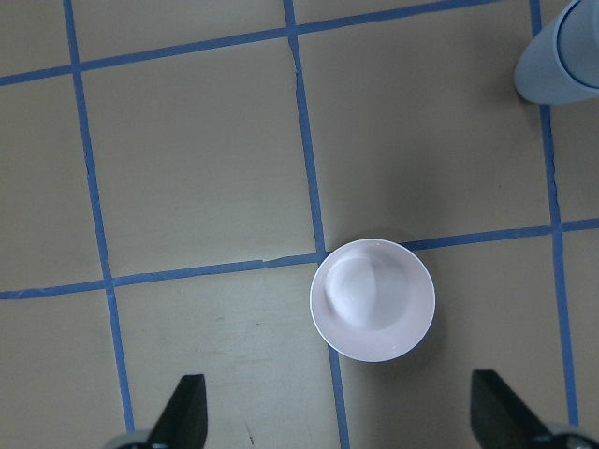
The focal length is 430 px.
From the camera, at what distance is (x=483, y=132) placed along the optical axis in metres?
0.441

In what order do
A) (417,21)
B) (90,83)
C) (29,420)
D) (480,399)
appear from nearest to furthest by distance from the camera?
(480,399), (417,21), (90,83), (29,420)

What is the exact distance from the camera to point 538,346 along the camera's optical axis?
44.9 centimetres

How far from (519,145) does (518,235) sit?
9.1 centimetres

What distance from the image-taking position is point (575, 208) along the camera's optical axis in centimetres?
43.7

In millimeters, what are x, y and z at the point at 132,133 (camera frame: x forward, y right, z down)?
(472, -185, -101)

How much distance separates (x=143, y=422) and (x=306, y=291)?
242 millimetres

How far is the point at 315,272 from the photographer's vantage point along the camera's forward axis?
465 millimetres

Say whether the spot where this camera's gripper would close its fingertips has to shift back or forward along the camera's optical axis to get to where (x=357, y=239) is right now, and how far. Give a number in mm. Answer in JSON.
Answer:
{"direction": "forward", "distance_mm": 299}

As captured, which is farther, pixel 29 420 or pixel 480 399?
pixel 29 420

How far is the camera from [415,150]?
0.448 m

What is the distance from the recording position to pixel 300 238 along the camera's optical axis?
46.4 centimetres

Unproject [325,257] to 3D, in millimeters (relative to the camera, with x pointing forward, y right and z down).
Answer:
(463, 25, 34)

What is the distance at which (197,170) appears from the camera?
469mm

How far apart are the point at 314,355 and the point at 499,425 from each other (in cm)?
36.0

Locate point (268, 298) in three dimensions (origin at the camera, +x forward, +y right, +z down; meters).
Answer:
(0.471, -0.037, 0.079)

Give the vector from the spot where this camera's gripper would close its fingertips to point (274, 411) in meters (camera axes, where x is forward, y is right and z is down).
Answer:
(0.319, -0.043, 0.147)

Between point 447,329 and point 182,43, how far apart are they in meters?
0.414

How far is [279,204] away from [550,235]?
0.280m

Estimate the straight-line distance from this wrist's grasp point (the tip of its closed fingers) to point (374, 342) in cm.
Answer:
30.0

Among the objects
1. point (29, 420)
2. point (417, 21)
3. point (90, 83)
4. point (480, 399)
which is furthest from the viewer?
point (29, 420)

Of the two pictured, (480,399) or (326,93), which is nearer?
(480,399)

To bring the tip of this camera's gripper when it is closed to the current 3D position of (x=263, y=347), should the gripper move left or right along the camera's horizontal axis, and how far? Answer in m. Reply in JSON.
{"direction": "left", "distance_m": 0.055}

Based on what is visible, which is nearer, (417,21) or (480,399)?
(480,399)

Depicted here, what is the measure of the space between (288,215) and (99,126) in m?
0.230

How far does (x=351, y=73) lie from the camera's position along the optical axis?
448 millimetres

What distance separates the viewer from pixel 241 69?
45.8 centimetres
